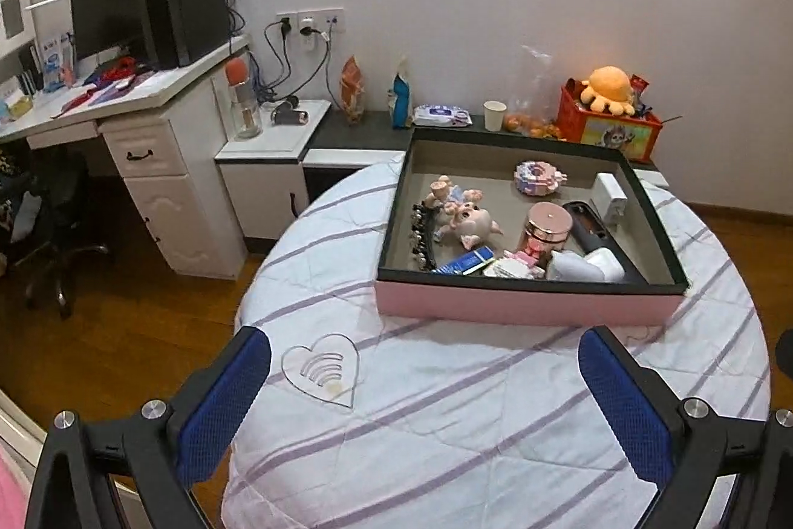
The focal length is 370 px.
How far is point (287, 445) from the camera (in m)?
0.226
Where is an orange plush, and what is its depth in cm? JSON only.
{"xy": [610, 86], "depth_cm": 101.6}
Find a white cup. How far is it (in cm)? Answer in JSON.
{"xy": [495, 111], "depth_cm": 118.0}
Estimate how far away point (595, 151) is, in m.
0.445
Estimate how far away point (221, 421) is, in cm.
7.3
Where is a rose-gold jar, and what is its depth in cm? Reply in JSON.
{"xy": [545, 231], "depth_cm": 32.5}
